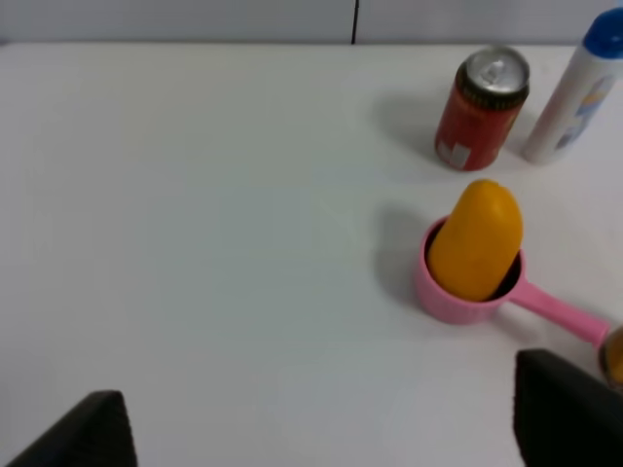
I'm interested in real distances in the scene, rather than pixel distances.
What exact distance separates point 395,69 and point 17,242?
1.438 ft

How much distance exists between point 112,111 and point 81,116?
3.1 cm

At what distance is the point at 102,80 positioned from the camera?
65.0 cm

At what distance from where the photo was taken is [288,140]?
2.047ft

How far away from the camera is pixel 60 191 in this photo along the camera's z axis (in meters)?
0.575

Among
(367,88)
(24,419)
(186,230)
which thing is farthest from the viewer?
(367,88)

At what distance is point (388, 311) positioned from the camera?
53.0 centimetres

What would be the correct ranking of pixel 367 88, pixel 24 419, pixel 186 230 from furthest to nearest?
1. pixel 367 88
2. pixel 186 230
3. pixel 24 419

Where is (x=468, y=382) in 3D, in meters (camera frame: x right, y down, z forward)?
(0.128, 0.124, 0.501)

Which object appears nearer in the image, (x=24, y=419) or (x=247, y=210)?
(x=24, y=419)

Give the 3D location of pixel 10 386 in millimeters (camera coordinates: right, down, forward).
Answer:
(-246, 121, 478)

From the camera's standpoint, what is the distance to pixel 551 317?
1.560 ft

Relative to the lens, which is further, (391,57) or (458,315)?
(391,57)

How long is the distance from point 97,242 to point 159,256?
0.058 metres

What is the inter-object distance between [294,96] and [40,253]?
1.002 feet

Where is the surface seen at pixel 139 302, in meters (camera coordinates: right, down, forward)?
(-0.156, 0.058, 0.522)

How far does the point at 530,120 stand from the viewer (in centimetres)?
65.4

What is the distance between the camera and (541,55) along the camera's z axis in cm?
70.1

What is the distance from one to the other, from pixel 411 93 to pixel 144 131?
0.295 metres

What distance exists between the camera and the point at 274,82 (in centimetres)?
66.4

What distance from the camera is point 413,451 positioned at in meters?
0.470

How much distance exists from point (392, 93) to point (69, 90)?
0.352 metres
